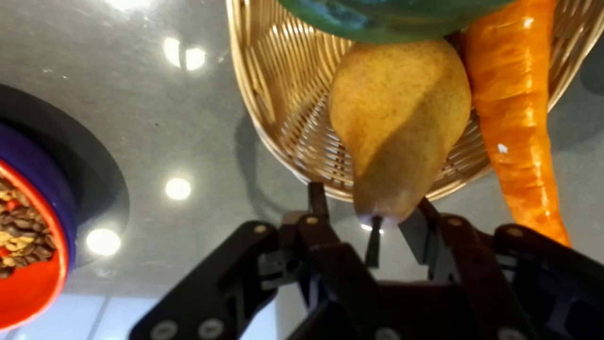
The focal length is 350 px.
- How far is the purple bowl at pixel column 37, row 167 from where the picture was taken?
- Its depth is about 7.2 in.
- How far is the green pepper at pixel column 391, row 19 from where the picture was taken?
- Its depth is about 4.9 in.
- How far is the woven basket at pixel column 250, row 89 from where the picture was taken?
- Its depth is about 5.8 in.
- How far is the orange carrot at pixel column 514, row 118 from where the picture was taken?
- Its depth is about 5.5 in.
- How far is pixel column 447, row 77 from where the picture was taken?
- Its depth is about 5.6 in.
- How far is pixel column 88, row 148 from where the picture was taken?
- Its depth is about 8.4 in.
